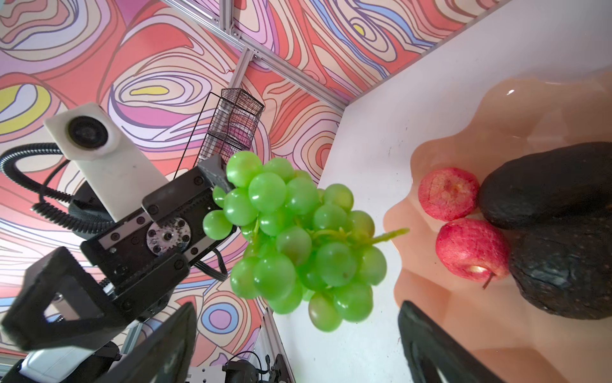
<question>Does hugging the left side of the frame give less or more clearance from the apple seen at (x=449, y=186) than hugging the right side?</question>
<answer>more</answer>
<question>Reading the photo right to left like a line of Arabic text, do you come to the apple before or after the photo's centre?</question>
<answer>before</answer>
